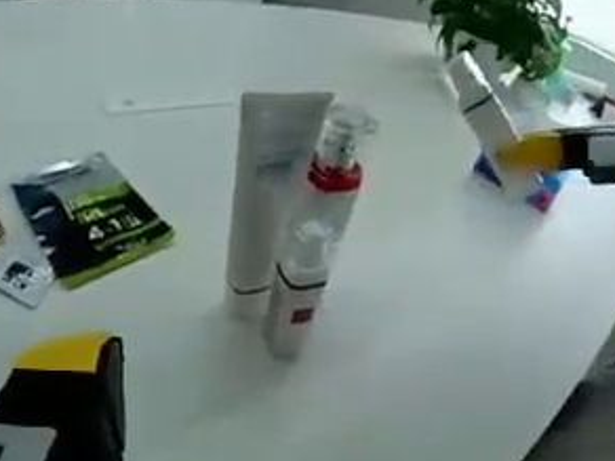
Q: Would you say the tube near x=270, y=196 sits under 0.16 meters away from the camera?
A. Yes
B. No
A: B
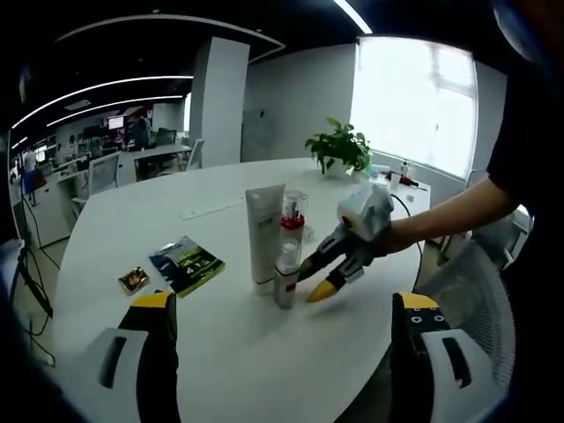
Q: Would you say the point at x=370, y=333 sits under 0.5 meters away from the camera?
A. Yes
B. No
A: A
